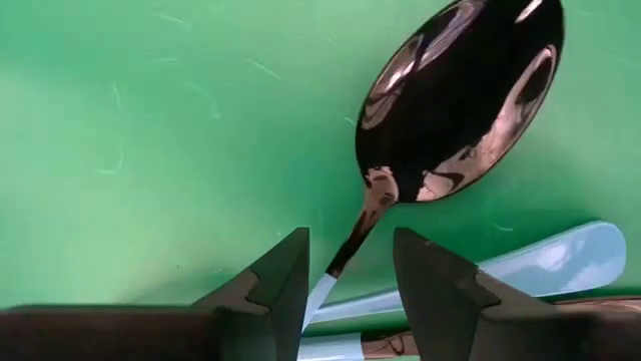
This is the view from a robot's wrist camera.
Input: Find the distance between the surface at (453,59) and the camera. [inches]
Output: about 3.0 inches
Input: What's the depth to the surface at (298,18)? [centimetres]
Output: about 10.2 centimetres
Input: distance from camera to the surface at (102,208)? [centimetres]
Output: about 13.5 centimetres
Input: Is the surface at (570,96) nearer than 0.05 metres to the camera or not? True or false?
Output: false
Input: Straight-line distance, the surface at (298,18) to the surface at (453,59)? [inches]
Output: about 2.0 inches
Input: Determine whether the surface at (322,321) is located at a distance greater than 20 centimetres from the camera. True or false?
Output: false
